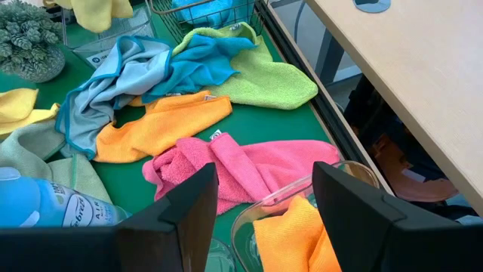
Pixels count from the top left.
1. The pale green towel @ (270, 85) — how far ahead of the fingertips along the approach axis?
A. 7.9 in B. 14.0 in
B
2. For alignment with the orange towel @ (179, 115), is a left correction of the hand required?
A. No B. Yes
B
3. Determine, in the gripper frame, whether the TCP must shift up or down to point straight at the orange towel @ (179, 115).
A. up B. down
B
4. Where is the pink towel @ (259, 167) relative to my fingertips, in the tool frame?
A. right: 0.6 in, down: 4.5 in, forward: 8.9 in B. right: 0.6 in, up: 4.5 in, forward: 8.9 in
A
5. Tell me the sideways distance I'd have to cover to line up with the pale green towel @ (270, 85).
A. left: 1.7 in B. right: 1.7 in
B
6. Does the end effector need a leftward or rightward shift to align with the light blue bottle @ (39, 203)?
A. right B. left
B
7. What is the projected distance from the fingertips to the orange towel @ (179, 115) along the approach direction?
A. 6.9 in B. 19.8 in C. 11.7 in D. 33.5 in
C
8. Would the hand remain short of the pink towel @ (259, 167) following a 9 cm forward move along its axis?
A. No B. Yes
B
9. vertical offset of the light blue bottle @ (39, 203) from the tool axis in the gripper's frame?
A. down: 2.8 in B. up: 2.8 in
A
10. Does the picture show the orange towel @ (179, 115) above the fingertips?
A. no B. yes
B
